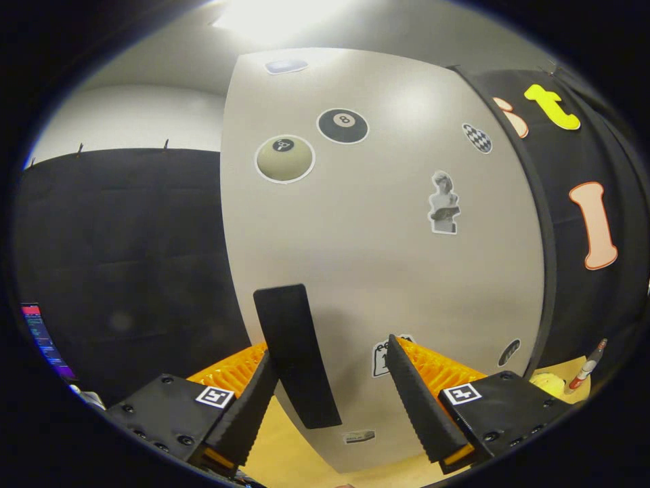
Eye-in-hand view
Range to the shoe cabinet door seen at (372, 224)? In cm, please. Roughly is fine.
16
Range to point (379, 263)? In cm, please. Roughly is fine.
16
Point (399, 132) nearer to the lens than point (254, 130)? Return a boolean.
False
How far is point (347, 130) from where the picture was taken? In cm, please. Roughly is fine.
17
camera distance: point (247, 400) less than point (282, 144)? Return a boolean.
True
